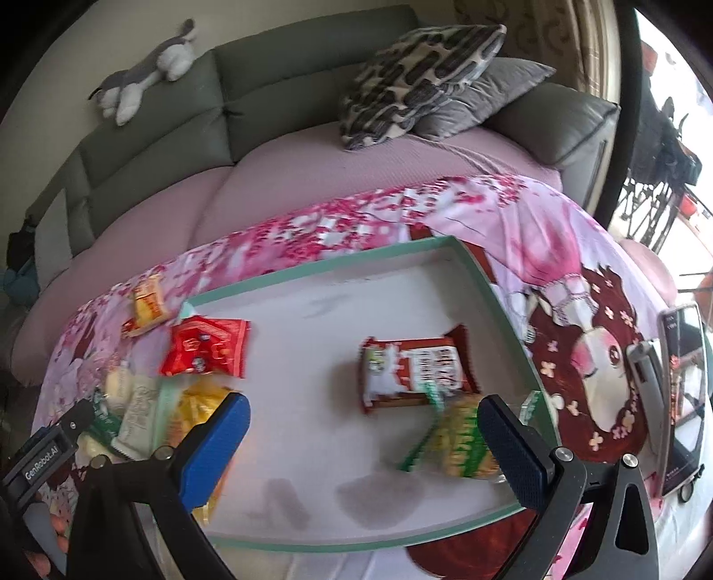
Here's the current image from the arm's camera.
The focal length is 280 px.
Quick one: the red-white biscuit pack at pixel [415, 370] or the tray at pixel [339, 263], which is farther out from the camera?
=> The tray.
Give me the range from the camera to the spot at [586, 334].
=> 181 millimetres.
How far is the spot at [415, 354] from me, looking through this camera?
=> 178 millimetres.
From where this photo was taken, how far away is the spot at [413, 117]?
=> 418 millimetres.
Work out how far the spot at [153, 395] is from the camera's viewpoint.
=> 199 millimetres.
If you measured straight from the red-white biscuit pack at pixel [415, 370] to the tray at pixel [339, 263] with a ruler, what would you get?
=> 127 millimetres.
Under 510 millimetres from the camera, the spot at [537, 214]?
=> Yep.
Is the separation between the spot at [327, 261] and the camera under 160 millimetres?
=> Nope.
